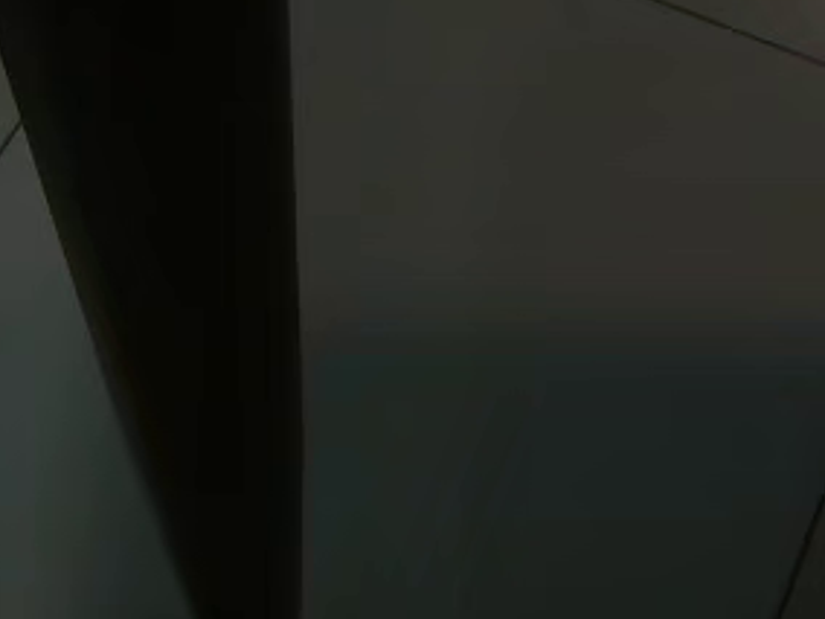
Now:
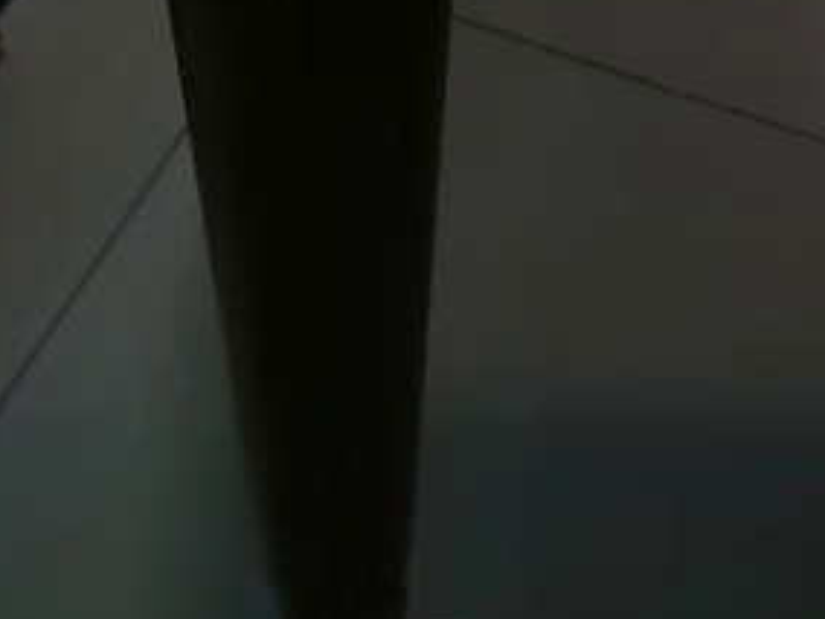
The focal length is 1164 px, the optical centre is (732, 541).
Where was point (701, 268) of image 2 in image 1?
[644, 178]
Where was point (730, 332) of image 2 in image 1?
[673, 247]
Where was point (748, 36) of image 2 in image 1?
out of view
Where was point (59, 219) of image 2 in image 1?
out of view
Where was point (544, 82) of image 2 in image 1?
out of view
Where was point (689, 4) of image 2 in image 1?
out of view
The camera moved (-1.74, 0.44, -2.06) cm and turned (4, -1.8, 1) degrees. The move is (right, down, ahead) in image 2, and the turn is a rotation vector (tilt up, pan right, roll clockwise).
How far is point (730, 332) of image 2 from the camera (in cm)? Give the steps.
Same point in image 1: (673, 247)
Lens distortion: small
Corrected for the turn = (673, 247) rotated by (-4, 1.8, -1) degrees = (706, 333)
Disparity in x = 706 - 730 = -24 px
Pixels from centre = 706 - 732 = -26 px
Depth = (focal length * move right - pixels from centre * move ahead) / disparity = (1164 * (-1.74) - (-26) * (-2.06)) / (-24) = (-2025.36 - 53.56) / (-24) = -2078.92 / (-24) = 86.6 cm
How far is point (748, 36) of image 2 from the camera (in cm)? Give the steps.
Same point in image 1: out of view, so can't triangulate
Estimated depth ~ 94.1 cm
